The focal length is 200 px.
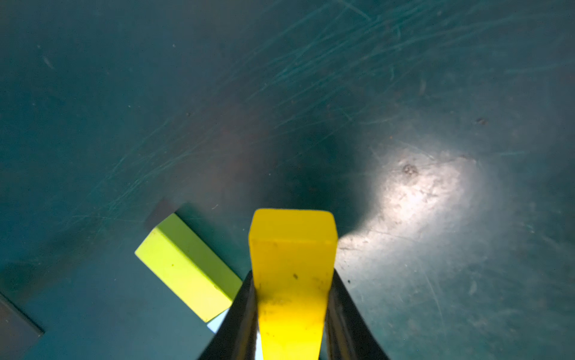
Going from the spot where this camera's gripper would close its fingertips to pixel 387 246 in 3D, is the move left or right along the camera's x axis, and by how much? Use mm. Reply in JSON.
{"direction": "right", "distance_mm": 50}

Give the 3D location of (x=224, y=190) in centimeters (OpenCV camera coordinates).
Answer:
(-3.5, 0.9, 11.3)

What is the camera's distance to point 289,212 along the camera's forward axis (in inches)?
3.06

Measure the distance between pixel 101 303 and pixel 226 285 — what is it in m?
0.15

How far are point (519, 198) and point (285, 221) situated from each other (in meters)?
0.10

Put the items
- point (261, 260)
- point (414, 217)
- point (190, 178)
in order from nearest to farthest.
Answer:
point (261, 260) → point (414, 217) → point (190, 178)

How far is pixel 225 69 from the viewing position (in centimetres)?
9.2

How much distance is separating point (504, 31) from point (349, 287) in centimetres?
12.1

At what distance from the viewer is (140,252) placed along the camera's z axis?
11.9 centimetres

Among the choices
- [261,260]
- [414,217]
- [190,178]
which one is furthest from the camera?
[190,178]

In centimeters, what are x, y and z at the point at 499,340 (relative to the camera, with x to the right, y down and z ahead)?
(11.0, 8.1, 10.4)

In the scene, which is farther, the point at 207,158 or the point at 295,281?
the point at 207,158

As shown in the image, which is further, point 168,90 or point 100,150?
point 100,150

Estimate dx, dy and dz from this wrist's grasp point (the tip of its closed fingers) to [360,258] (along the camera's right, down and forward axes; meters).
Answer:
(0.039, -0.008, 0.011)

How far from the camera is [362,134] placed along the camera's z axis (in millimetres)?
88

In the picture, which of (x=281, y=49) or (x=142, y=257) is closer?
(x=281, y=49)

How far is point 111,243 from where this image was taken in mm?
149

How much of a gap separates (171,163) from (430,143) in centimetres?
13.0

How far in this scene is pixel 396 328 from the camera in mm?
115

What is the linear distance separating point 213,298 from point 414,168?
125mm

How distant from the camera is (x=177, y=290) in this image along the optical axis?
0.402 ft

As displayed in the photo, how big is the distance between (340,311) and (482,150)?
0.08 metres

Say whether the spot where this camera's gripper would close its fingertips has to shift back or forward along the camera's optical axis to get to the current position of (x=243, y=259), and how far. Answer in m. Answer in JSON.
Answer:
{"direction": "forward", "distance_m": 0.030}

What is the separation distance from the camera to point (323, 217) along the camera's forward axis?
7.6 cm

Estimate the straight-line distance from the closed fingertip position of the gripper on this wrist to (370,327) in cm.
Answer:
6.4

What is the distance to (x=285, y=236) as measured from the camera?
0.07m

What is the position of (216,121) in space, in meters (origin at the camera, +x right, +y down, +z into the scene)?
(-0.035, -0.024, 0.101)
